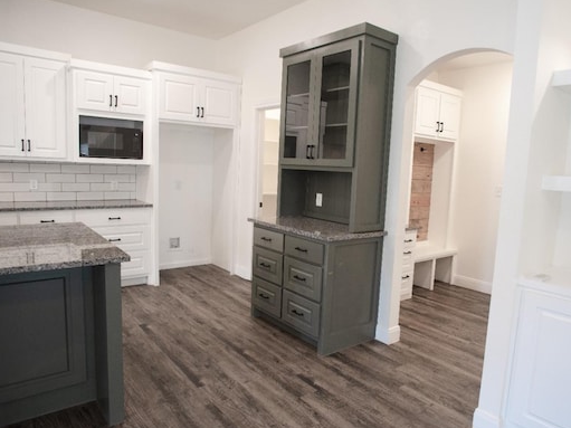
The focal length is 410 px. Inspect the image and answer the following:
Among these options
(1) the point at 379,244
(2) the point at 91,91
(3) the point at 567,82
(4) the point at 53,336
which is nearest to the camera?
(3) the point at 567,82

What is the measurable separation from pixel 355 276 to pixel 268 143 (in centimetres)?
295

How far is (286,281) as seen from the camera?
11.3 feet

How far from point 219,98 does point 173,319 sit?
2.62 metres

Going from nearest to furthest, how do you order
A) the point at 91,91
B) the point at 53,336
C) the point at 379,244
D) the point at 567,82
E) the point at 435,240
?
the point at 567,82
the point at 53,336
the point at 379,244
the point at 91,91
the point at 435,240

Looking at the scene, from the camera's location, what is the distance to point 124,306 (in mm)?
4096

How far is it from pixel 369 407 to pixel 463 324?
1.81 m

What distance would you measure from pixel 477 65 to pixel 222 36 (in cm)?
324

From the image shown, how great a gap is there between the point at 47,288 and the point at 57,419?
74cm

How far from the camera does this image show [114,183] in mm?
4972

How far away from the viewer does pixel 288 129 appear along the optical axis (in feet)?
12.3

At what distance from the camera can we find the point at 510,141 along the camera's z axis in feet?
6.85

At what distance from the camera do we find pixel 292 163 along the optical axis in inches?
145

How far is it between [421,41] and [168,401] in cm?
302

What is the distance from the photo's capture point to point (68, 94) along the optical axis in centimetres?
430

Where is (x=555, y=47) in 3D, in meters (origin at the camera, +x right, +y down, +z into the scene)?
(1.41, -0.87, 2.04)

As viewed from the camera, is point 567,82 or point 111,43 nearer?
point 567,82

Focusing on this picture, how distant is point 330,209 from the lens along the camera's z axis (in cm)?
375

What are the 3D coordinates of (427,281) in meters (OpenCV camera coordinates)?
(1.76, 0.83, 4.94)

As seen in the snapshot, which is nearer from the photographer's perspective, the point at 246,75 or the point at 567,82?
the point at 567,82

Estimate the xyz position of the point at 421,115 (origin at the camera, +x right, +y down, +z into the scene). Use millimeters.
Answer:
(1511, -1087, 4421)

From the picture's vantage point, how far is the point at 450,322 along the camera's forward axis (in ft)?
12.7
